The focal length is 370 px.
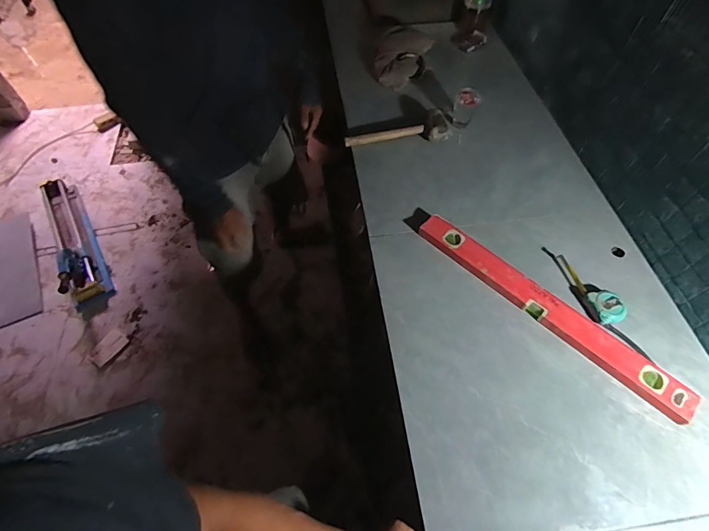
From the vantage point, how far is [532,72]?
3.782ft

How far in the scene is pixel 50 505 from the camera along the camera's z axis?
0.178m

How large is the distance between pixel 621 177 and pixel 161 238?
71.38 inches

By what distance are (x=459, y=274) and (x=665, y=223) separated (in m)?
0.422

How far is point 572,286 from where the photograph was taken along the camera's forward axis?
2.548 feet

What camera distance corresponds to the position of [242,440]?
4.348 feet

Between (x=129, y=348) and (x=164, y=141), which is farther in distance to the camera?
(x=129, y=348)

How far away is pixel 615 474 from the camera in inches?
23.82

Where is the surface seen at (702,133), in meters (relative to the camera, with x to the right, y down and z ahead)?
(0.627, -0.238, 0.674)

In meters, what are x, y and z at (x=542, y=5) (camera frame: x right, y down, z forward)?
(0.540, -0.747, 1.077)

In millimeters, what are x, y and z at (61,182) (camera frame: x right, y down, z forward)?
(-1447, -409, 1851)

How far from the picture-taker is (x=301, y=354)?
1.497 m

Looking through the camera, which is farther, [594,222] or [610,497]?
[594,222]

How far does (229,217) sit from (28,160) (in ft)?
6.161

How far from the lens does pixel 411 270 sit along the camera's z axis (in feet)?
2.679

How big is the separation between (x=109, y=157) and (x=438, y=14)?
1.841 metres

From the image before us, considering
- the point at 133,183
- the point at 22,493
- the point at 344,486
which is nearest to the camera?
the point at 22,493

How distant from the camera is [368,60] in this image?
4.020 ft

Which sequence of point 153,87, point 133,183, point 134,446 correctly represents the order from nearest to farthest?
point 134,446 → point 153,87 → point 133,183

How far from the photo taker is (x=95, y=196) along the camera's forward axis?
1.934 m

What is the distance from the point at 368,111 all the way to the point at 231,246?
0.555 m

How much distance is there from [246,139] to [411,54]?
613 mm

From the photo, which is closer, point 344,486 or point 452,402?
point 452,402
